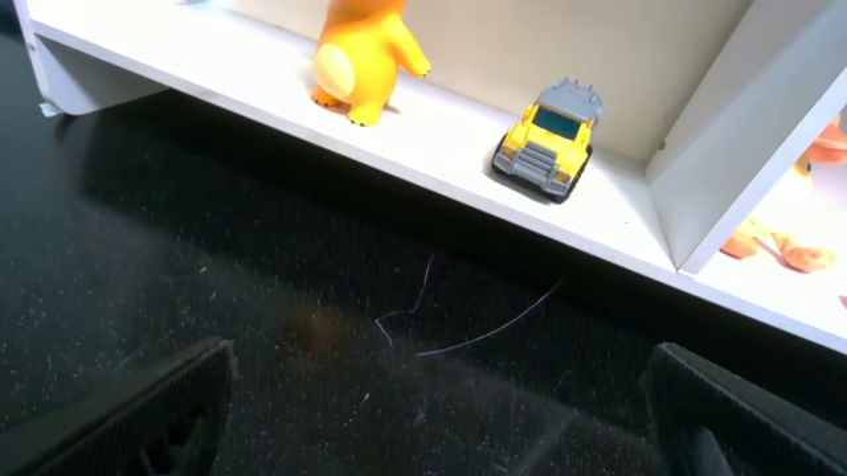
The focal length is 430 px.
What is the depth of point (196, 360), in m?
0.088
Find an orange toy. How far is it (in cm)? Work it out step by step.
Position in the image: (368, 44)
Edge pixels: (314, 63), (429, 63)
Apparent size = 429 - 314 = 115 px
True size: about 8.6 cm
Depth = focal length * true size / apparent size = 430 * 8.6 / 115 = 32.2 cm
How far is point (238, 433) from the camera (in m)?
0.224
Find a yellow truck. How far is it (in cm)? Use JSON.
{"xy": [543, 154], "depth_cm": 29.1}
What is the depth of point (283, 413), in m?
0.238
